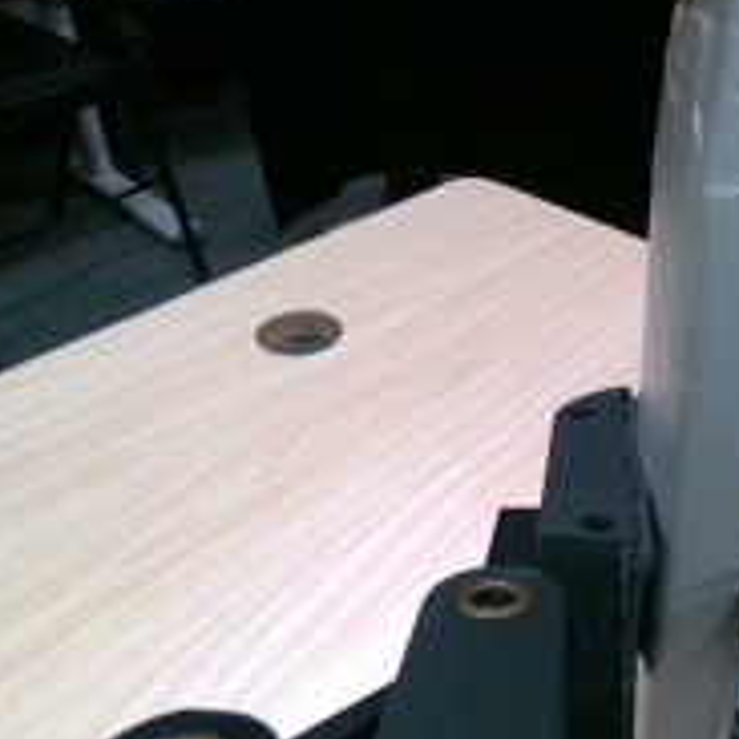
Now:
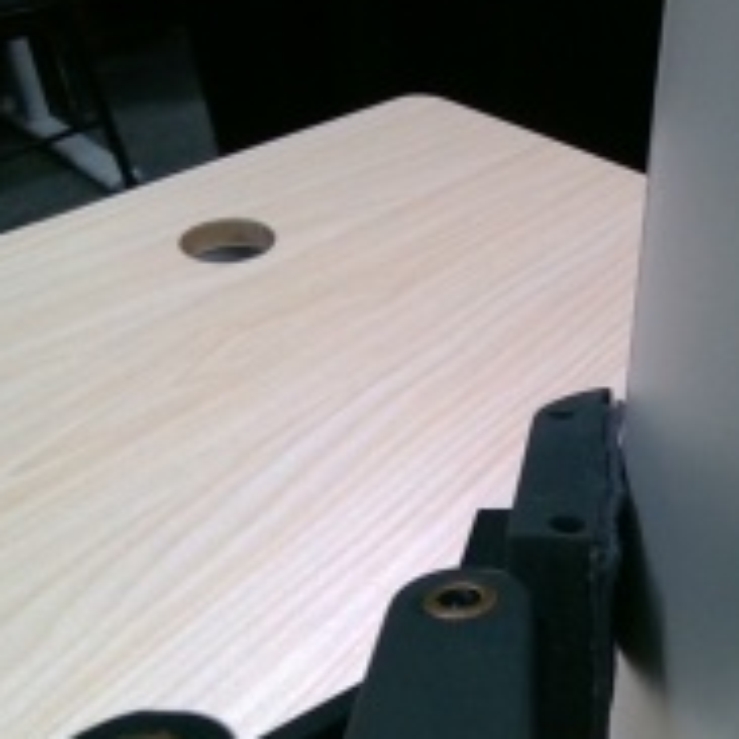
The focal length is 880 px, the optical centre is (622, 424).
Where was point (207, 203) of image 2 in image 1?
[280, 296]
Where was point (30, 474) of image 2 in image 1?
[135, 567]
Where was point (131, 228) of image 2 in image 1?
[212, 322]
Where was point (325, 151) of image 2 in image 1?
[385, 239]
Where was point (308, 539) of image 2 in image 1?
[383, 628]
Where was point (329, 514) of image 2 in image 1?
[400, 604]
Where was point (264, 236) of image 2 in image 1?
[332, 327]
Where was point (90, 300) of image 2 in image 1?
[180, 395]
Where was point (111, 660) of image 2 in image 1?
out of view
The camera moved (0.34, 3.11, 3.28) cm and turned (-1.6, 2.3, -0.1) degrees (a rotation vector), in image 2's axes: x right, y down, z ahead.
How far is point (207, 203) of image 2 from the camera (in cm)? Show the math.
Match in image 1: (280, 296)
Lens distortion: small
Without the rotation = (280, 296) rotated by (1.6, -2.3, 0.1) degrees = (237, 268)
Shift in y = 268 − 203 = 65 px
Pixels from centre = 268 − 424 = -156 px
Depth = (focal length × move down − pixels from centre × move ahead) / shift = (880 × 3.11 − (-156) × 3.28) / 65 = (2736.8 − (-511.68)) / 65 = 3248.48 / 65 = 50.0 cm
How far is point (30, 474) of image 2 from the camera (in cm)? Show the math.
Match in image 1: (135, 567)
Lens distortion: small
Without the rotation = (135, 567) rotated by (1.6, -2.3, 0.1) degrees = (90, 544)
Shift in y = 544 − 474 = 70 px
Pixels from centre = 544 − 424 = 120 px
Depth = (focal length × move down − pixels from centre × move ahead) / shift = (880 × 3.11 − 120 × 3.28) / 70 = (2736.8 − 393.6) / 70 = 2343.2 / 70 = 33.5 cm
